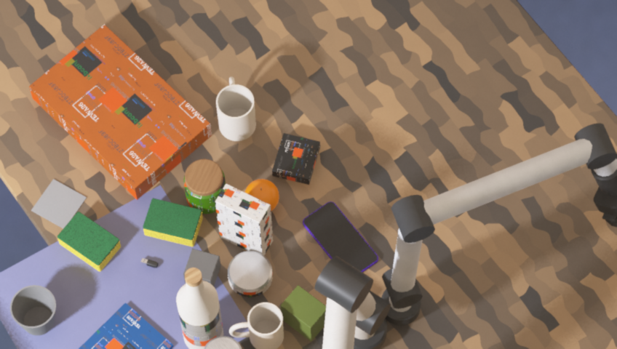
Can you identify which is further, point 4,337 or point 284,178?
point 4,337

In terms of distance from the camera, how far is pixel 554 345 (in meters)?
3.791

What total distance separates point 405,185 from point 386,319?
28.7 centimetres

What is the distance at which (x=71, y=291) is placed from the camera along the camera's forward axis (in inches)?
151.57

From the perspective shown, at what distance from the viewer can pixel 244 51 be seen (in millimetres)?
4063

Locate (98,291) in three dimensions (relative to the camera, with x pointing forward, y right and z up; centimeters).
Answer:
(384.9, -40.2, -22.4)

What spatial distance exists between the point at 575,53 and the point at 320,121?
1185 millimetres

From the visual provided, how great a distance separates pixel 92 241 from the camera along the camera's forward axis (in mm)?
3853

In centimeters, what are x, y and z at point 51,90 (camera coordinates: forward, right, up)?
(397.1, -50.8, 16.6)

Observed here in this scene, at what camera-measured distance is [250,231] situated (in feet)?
12.398

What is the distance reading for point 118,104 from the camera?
395.6 centimetres

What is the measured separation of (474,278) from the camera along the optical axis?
3.850 m

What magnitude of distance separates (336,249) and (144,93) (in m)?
0.495

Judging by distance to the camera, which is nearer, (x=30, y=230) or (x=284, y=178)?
(x=284, y=178)

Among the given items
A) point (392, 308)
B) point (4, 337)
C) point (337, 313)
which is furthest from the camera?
point (4, 337)

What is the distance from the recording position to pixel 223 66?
13.288 feet

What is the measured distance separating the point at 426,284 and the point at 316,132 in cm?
38.8
